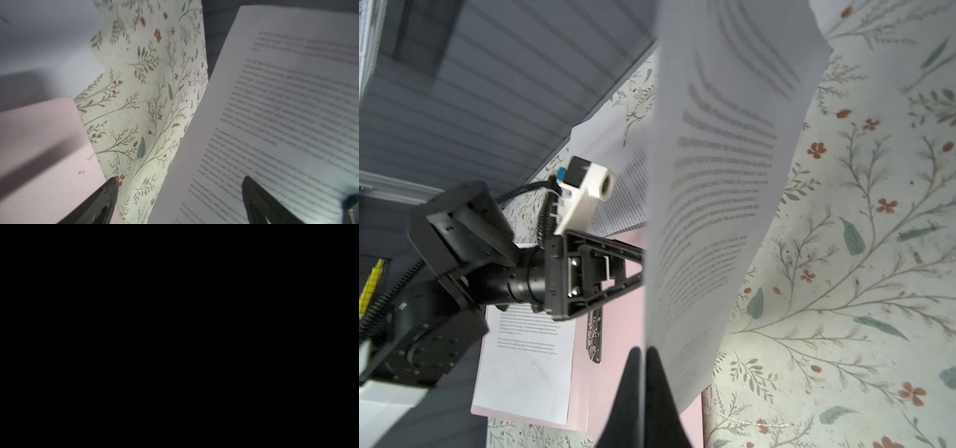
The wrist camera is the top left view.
Q: Based on the wrist camera image, which vertical direction must the end effector shift to point directly at the folder at (39, 145)? Up, in the image.
Quick one: is the folder at (39, 145) leftward of the tool tip? Yes
Forward distance along the gripper's pointing direction, fingertips to the folder at (39, 145) (cm)? Close to 2 centimetres.
